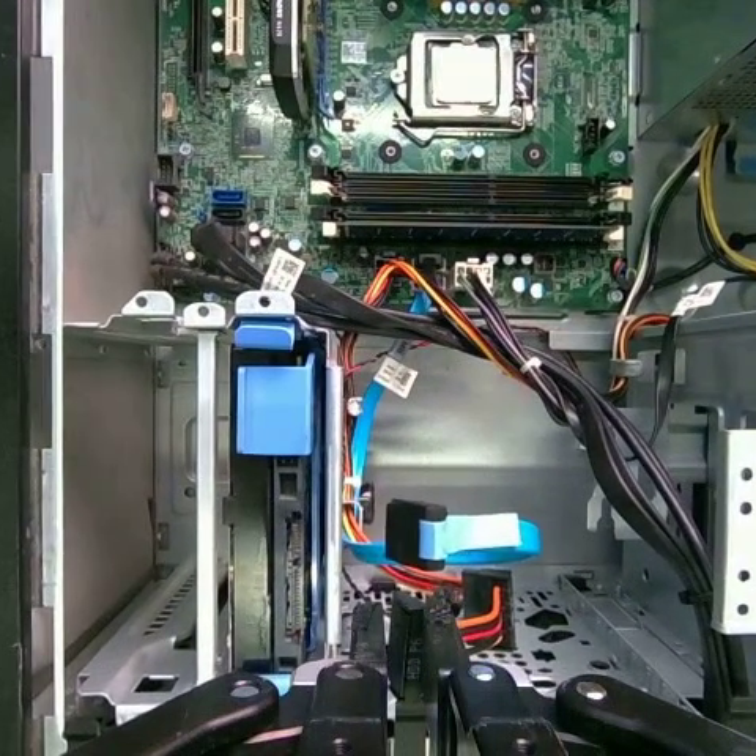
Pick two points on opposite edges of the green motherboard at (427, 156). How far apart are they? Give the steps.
Real size ≈ 24.2 cm
Edge pixels: (158, 156), (627, 156)
Size in pixels = 627 − 158 = 469 px
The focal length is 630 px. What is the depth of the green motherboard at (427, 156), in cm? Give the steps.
Depth = focal length × real size ÷ size in pixels = 630 × 24.2 ÷ 469 = 32.5 cm
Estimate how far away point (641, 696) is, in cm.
10.4
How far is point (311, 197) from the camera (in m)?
0.32
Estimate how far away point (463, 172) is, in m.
0.32
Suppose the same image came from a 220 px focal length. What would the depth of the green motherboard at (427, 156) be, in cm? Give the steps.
Depth = focal length × real size ÷ size in pixels = 220 × 24.2 ÷ 469 = 11.4 cm
